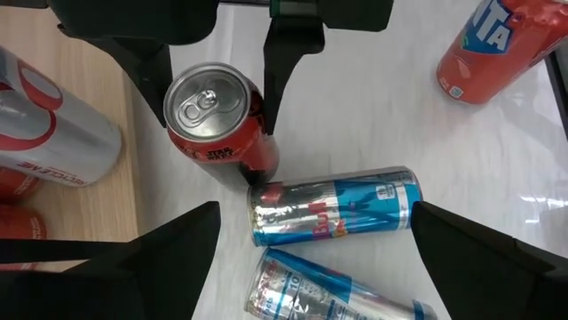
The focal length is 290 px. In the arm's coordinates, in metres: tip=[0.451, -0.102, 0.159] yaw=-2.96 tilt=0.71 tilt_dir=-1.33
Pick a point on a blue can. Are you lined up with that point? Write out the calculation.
Blue can: at (330, 207)
Where the gripper would land if lowered vertically: (308, 243)
Gap right in the image ≈ 0.017 m
Gap up in the image ≈ 0.024 m
Image right, in the arm's axes = (cos(yaw), sin(yaw)) = (cos(-2.96), sin(-2.96)) = (-0.984, -0.181)
Image up, in the arm's axes = (-sin(yaw), cos(yaw)) = (0.181, -0.984)
Move = gap right × image right + gap up × image up = 0.017 × (-0.984, -0.181) + 0.024 × (0.181, -0.984) = (-0.012, -0.027) m
Target = tip + move = (0.451, -0.102) + (-0.012, -0.027) = (0.439, -0.129) m
Distance to move = √((-0.012)² + (-0.027)²) = 0.030 m
Lined up (within 0.02 m)? 0.030 ≥ 0.02, so no
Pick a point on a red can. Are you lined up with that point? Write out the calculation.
Red can: at (214, 103)
Where the gripper would land if lowered vertically: (308, 243)
Gap right in the image ≈ -0.055 m
Gap up in the image ≈ 0.071 m
Image right, in the arm's axes = (cos(yaw), sin(yaw)) = (cos(-2.96), sin(-2.96)) = (-0.984, -0.181)
Image up, in the arm's axes = (-sin(yaw), cos(yaw)) = (0.181, -0.984)
Move = gap right × image right + gap up × image up = -0.055 × (-0.984, -0.181) + 0.071 × (0.181, -0.984) = (0.067, -0.060) m
Target = tip + move = (0.451, -0.102) + (0.067, -0.060) = (0.518, -0.162) m
Distance to move = √(0.067² + (-0.060)²) = 0.090 m
Lined up (within 0.02 m)? 0.090 ≥ 0.02, so no
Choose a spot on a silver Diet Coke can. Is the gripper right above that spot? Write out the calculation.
Silver Diet Coke can: at (59, 138)
Where the gripper would land if lowered vertically: (308, 243)
Gap right in the image ≈ -0.160 m
Gap up in the image ≈ 0.059 m
Image right, in the arm's axes = (cos(yaw), sin(yaw)) = (cos(-2.96), sin(-2.96)) = (-0.984, -0.181)
Image up, in the arm's axes = (-sin(yaw), cos(yaw)) = (0.181, -0.984)
Move = gap right × image right + gap up × image up = -0.160 × (-0.984, -0.181) + 0.059 × (0.181, -0.984) = (0.168, -0.029) m
Target = tip + move = (0.451, -0.102) + (0.168, -0.029) = (0.619, -0.131) m
Distance to move = √(0.168² + (-0.029)²) = 0.170 m
Lined up (within 0.02 m)? 0.170 ≥ 0.02, so no
